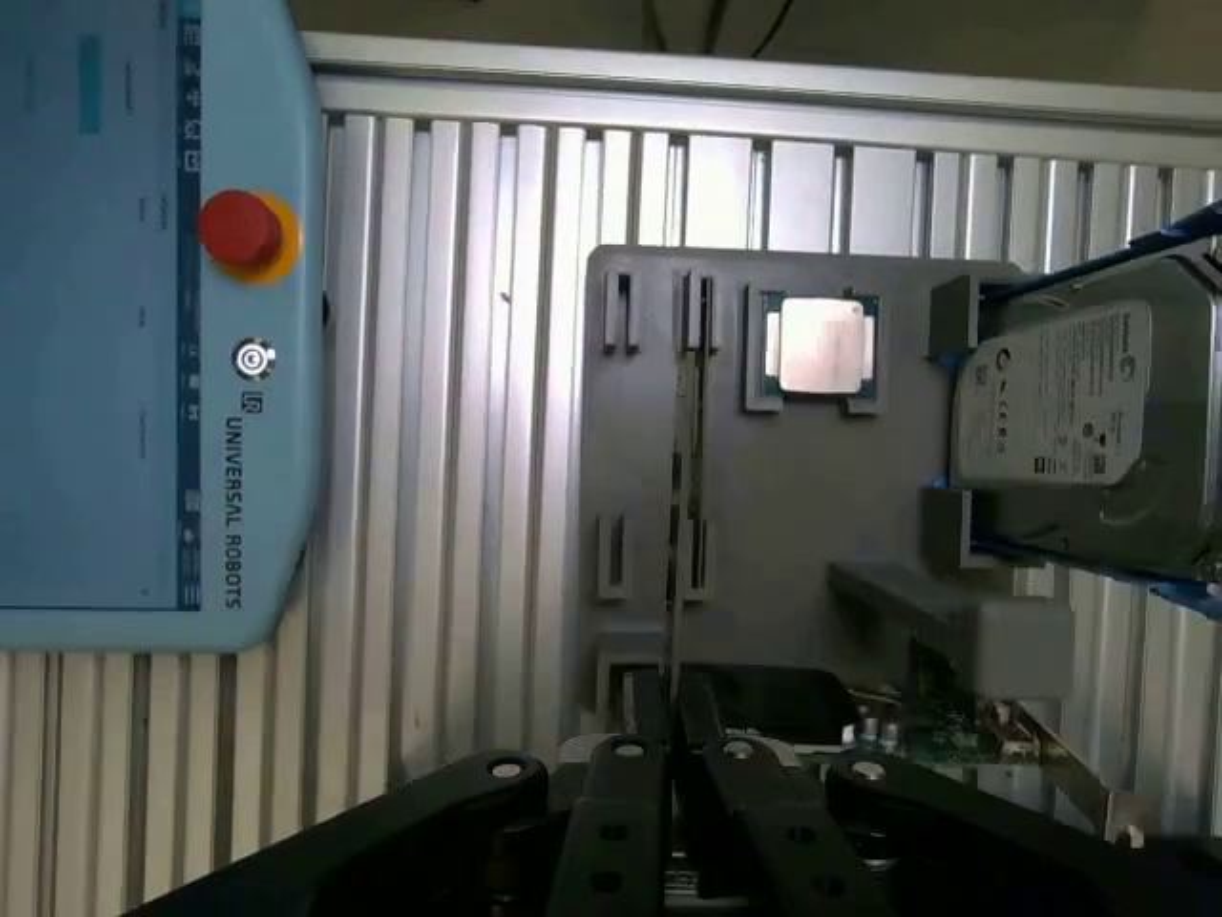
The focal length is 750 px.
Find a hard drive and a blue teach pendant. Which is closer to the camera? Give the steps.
Hard drive: pixel (1079, 409), depth ≈ 26.2 cm
Blue teach pendant: pixel (115, 384), depth ≈ 31.3 cm
Depths: 26.2 < 31.3
Closer: hard drive
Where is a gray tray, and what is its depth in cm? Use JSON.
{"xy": [804, 516], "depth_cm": 35.2}
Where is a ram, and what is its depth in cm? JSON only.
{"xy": [674, 457], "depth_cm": 34.8}
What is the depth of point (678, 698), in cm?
13.8
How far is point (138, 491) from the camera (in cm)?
31.5
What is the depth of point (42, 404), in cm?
31.3
